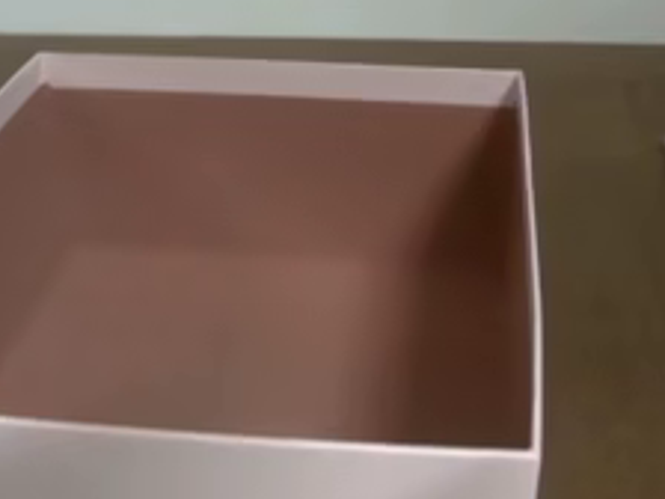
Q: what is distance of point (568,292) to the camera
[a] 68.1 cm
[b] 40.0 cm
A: b
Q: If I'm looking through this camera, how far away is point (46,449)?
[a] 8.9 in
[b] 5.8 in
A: a
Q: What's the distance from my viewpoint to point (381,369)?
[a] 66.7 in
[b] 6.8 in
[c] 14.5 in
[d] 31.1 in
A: c
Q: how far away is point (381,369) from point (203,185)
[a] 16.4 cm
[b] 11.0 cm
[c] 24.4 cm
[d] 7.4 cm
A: b
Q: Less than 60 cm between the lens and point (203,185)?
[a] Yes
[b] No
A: a
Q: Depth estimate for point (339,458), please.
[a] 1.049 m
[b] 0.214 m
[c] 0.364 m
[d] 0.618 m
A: b
